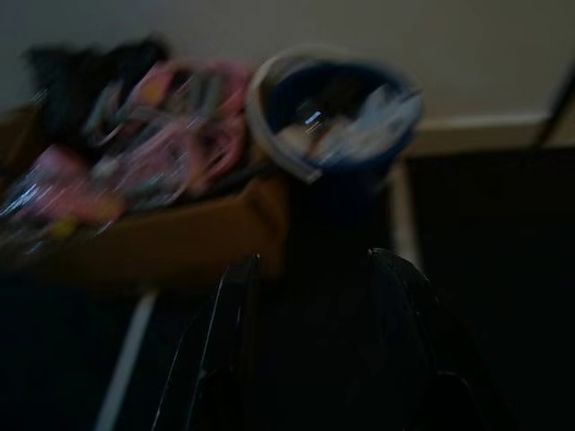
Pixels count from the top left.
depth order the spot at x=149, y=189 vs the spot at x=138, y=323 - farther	The spot at x=138, y=323.
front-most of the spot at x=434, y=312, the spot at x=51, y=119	The spot at x=434, y=312.
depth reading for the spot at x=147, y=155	24.8 in.
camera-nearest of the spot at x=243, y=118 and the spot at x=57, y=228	The spot at x=57, y=228.
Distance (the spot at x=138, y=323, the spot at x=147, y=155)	16.8 in.
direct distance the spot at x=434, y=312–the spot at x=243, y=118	25.5 in.
